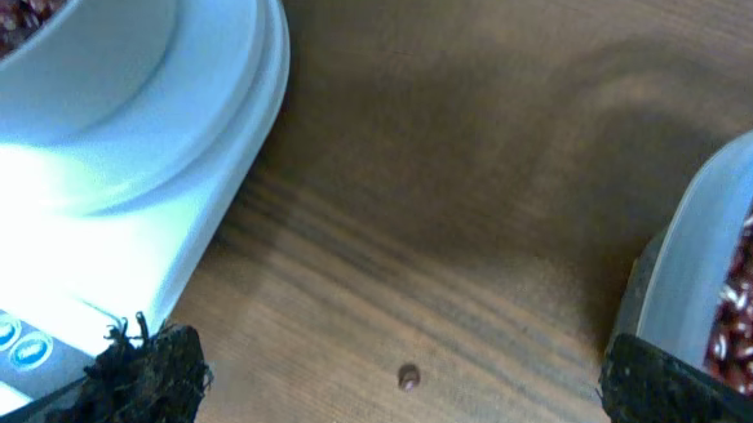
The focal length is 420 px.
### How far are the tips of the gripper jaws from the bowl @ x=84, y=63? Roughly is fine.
12 cm away.

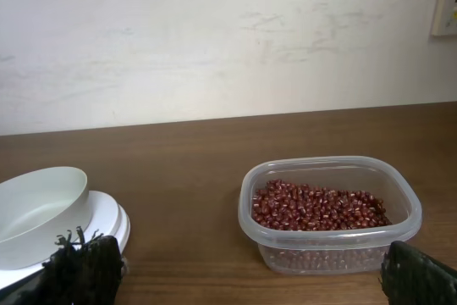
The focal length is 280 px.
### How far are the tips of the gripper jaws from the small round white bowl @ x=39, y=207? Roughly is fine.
35 cm away.

